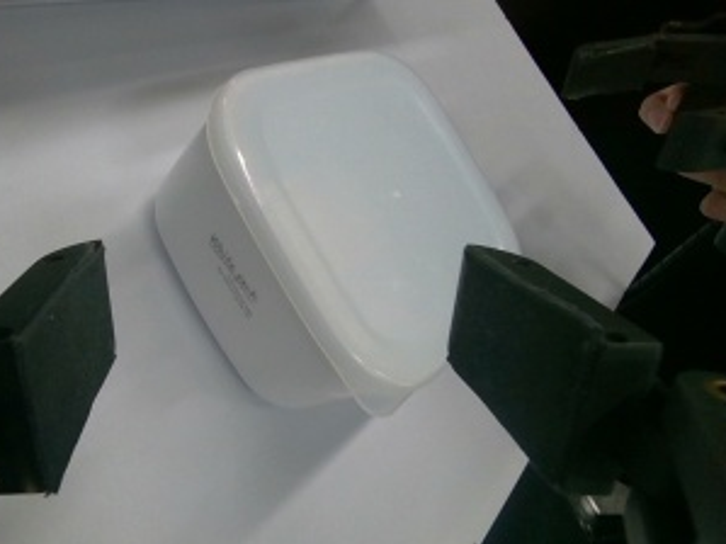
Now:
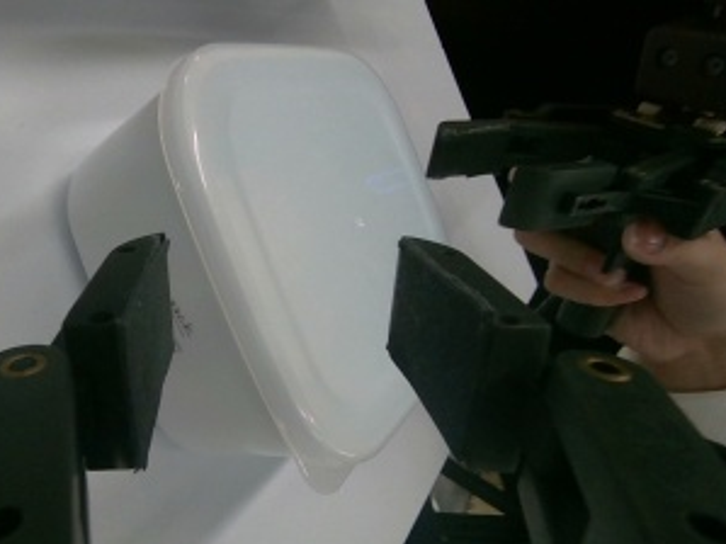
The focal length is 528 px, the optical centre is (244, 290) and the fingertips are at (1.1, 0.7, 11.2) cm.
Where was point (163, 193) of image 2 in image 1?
[223, 202]
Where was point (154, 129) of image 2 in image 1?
[206, 149]
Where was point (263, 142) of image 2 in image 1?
[296, 143]
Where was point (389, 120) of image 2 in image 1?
[425, 104]
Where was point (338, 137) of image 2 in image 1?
[371, 127]
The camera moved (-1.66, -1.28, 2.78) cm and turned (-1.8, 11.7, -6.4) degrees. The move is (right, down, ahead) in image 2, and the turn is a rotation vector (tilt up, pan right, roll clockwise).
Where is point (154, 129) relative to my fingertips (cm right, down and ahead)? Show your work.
In image 1: (206, 149)
Lens distortion: small
Without the rotation = (206, 149) rotated by (1.8, -11.7, 6.4) degrees = (112, 116)
Shift in x = 112 - 154 = -42 px
Pixels from centre = 112 - 244 = -132 px
Depth = (focal length · move right - pixels from centre · move ahead) / shift = (528 · (-1.66) - (-132) · 2.78) / (-42) = (-876.48 - (-366.96)) / (-42) = -509.52 / (-42) = 12.1 cm
Right of the camera = (x - centre x) · depth / focal length = (154 - 244) · 12.1 / 528 = -2.1 cm
Down from the camera = (y - centre y) · depth / focal length = (129 - 290) · 12.1 / 528 = -3.7 cm
From the fingertips = (right, down, depth) - fingertips = (-2.1, -3.7, 12.1) - (1.1, 0.7, 11.2) = (-3.2, -4.4, 0.9) cm
Between the fingers? no
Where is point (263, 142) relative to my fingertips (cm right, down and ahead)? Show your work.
In image 1: (296, 143)
Lens distortion: small
Without the rotation = (296, 143) rotated by (1.8, -11.7, 6.4) degrees = (205, 126)
Shift in x = 205 - 263 = -58 px
Pixels from centre = 205 - 244 = -39 px
Depth = (focal length · move right - pixels from centre · move ahead) / shift = (528 · (-1.66) - (-39) · 2.78) / (-58) = (-876.48 - (-108.42)) / (-58) = -768.06 / (-58) = 13.2 cm
Right of the camera = (x - centre x) · depth / focal length = (263 - 244) · 13.2 / 528 = 0.5 cm
Down from the camera = (y - centre y) · depth / focal length = (142 - 290) · 13.2 / 528 = -3.7 cm
From the fingertips = (right, down, depth) - fingertips = (0.5, -3.7, 13.2) - (1.1, 0.7, 11.2) = (-0.6, -4.4, 2.0) cm
Between the fingers? no
